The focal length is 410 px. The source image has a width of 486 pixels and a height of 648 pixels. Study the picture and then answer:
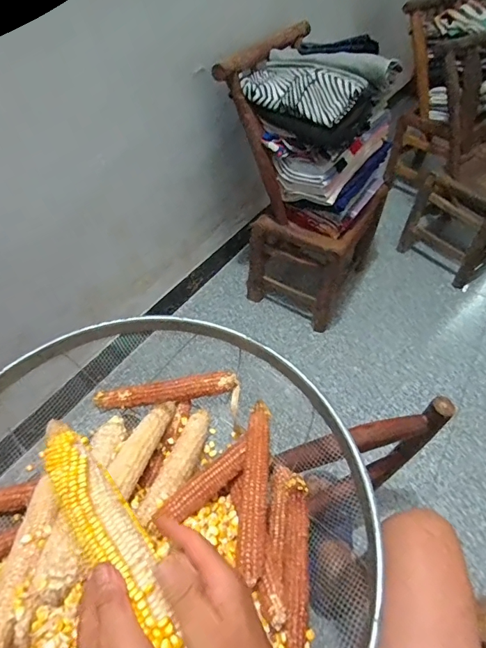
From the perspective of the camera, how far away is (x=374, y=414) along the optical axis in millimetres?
1046

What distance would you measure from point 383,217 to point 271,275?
72.6 cm

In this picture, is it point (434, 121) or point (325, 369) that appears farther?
point (434, 121)

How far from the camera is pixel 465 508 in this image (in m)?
0.90

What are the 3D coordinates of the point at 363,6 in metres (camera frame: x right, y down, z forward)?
(0.378, -0.997, 1.285)

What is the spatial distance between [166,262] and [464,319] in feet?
3.04

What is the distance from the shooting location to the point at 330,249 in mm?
1002

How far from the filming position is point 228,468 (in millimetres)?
495

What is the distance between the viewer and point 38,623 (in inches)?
15.08

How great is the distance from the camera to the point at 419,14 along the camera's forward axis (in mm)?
1287

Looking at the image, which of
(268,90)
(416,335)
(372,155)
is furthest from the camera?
(416,335)

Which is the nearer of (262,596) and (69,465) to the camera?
(69,465)

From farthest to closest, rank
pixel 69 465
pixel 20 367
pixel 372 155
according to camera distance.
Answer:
pixel 372 155 → pixel 20 367 → pixel 69 465

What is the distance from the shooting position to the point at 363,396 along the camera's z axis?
3.533 feet

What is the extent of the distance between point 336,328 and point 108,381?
660 mm

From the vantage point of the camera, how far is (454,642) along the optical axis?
0.36 m

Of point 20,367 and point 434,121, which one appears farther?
point 434,121

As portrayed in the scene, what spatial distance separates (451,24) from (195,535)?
5.261ft

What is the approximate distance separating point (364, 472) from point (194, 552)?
20.3 centimetres

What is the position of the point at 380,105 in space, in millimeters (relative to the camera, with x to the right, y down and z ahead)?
(329, -522, 977)

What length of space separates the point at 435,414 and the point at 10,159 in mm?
938

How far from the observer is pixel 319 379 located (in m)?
1.10

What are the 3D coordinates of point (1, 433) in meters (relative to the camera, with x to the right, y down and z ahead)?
(-0.315, 0.143, 0.533)
